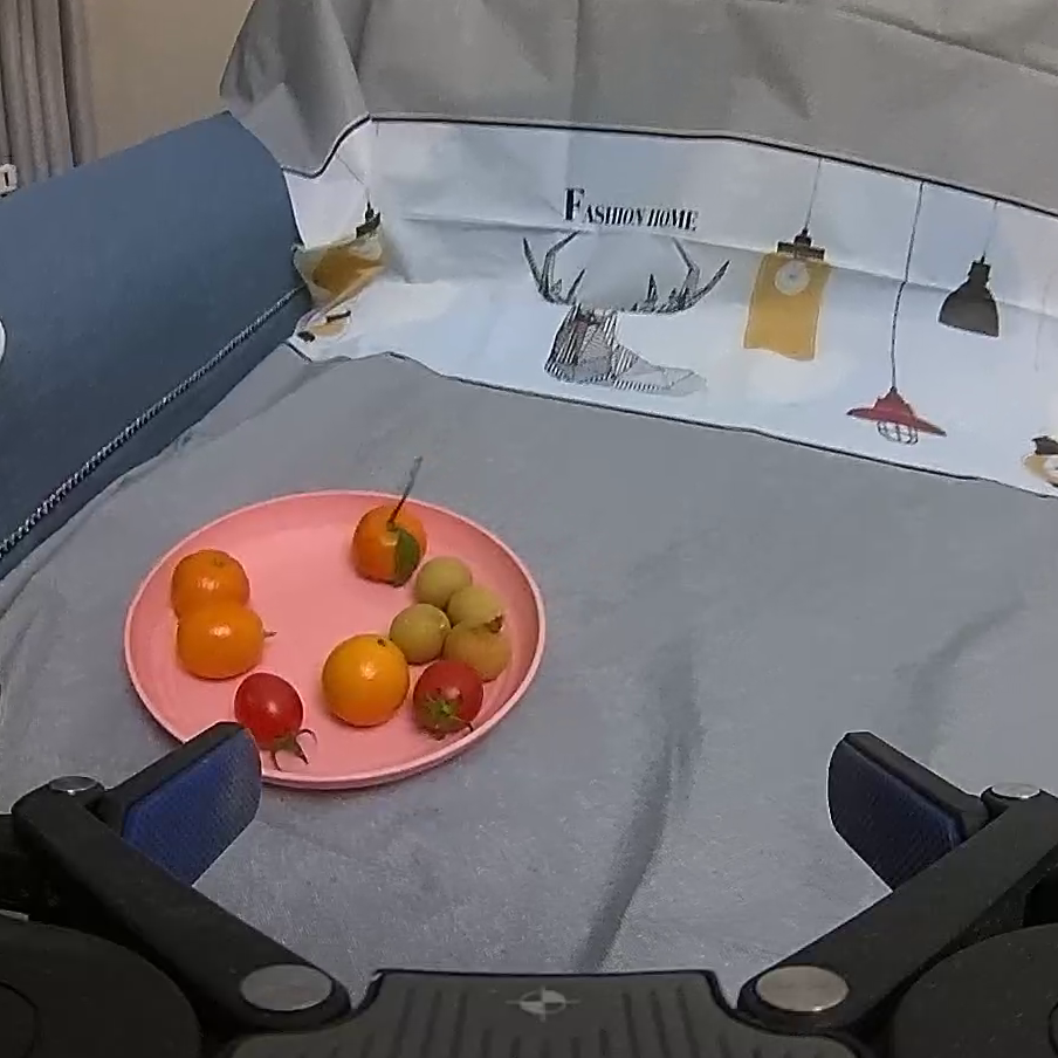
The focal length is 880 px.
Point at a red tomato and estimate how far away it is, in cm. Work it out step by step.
Location: (447, 698)
Endpoints: (448, 660), (448, 735)
Span in the image = 735 − 660 = 75 px
True span ≈ 3.2 cm
Distance = focal length × true span / span in the image = 880 × 3.2 / 75 = 37.5 cm
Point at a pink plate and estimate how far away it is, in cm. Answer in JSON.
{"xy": [310, 597], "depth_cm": 43.5}
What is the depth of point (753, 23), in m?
0.616
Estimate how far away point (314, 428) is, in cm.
56.4
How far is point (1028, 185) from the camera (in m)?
0.633
